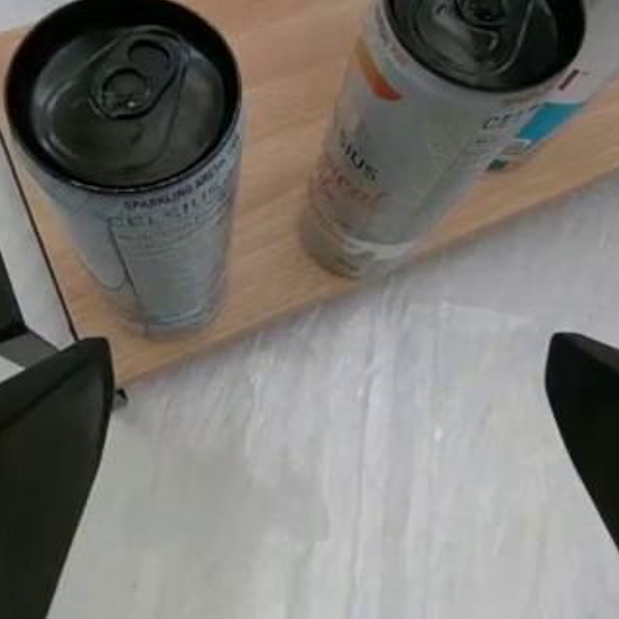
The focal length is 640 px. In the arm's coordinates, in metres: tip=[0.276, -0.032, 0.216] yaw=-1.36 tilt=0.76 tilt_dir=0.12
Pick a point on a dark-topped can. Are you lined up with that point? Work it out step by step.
Dark-topped can: pixel (469, 45)
Going straight down, the gripper lands at: (254, 483)
Error right in the picture ≈ 0.042 m
Error up in the picture ≈ 0.090 m
Picture right, in the arm's axes = (cos(yaw), sin(yaw)) = (cos(-1.36), sin(-1.36)) = (0.209, -0.978)
Picture up, in the arm's axes = (-sin(yaw), cos(yaw)) = (0.978, 0.209)
Move = error right × picture right + error up × picture up = 0.042 × (0.209, -0.978) + 0.090 × (0.978, 0.209) = (0.097, -0.022) m
New position = tip + move = (0.276, -0.032) + (0.097, -0.022) = (0.373, -0.054) m
Distance to move = √(0.097² + (-0.022)²) = 0.099 m
Lined up (within 0.02 m)? 0.099 ≥ 0.02, so no
